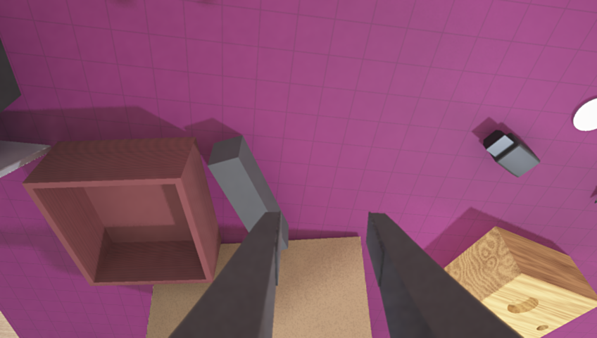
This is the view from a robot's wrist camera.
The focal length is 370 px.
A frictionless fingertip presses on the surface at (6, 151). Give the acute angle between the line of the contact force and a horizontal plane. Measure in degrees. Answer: approximately 19°
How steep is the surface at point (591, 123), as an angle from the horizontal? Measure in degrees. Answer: approximately 0°
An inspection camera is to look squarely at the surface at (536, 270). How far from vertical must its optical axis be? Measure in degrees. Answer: approximately 90°
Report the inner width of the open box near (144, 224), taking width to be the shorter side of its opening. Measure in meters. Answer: approximately 0.085 m
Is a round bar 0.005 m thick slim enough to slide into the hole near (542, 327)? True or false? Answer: true
